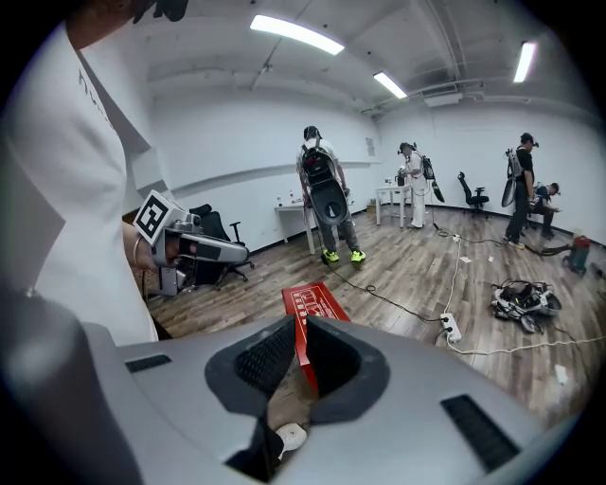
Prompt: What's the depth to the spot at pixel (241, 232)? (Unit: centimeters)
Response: I'd estimate 240.7 centimeters.

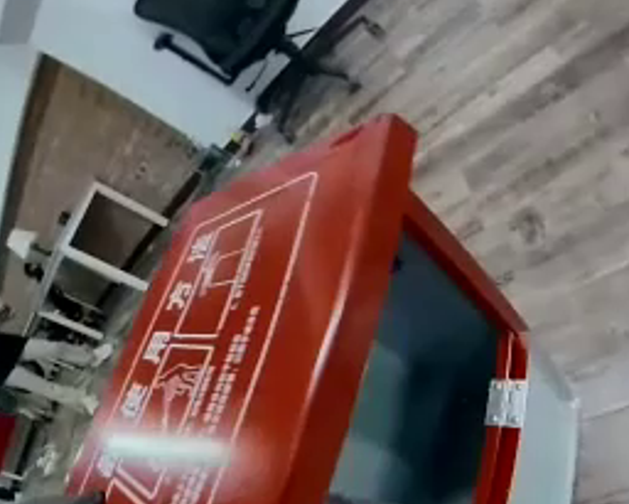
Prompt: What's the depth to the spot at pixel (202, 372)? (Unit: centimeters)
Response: I'd estimate 17.3 centimeters.

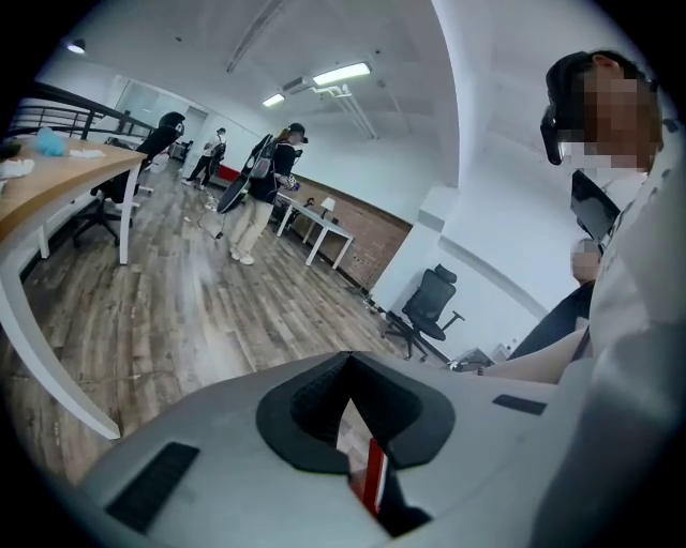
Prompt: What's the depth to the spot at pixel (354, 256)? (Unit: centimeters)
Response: I'd estimate 298.3 centimeters.

